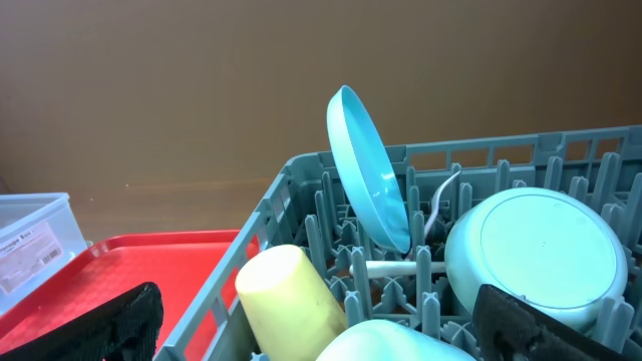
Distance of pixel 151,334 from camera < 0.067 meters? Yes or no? no
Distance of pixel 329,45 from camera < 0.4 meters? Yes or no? no
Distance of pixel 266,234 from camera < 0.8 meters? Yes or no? yes
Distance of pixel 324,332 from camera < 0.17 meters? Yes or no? no
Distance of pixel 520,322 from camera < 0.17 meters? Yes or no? yes
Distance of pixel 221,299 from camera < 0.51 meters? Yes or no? yes
